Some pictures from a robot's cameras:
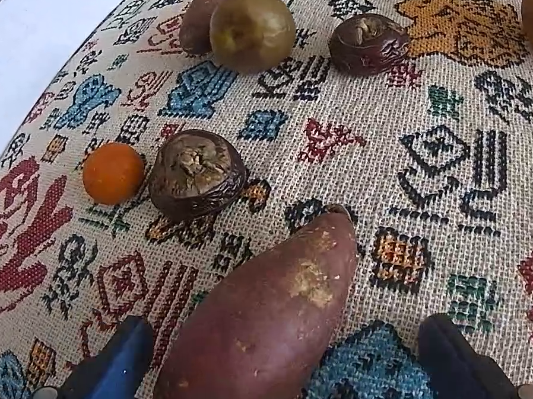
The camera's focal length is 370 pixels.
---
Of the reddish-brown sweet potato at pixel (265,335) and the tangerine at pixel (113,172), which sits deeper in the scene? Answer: the tangerine
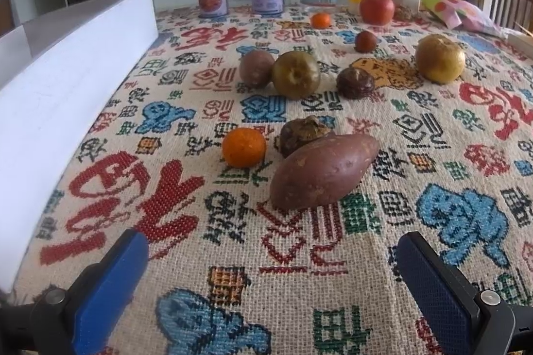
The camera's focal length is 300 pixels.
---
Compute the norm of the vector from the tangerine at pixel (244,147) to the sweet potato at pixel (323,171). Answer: approx. 6.6 cm
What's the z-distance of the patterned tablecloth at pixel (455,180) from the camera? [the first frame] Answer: approx. 13.9 cm
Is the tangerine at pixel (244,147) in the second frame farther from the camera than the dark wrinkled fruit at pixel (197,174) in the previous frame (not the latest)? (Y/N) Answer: Y
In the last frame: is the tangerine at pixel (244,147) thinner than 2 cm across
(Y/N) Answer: N
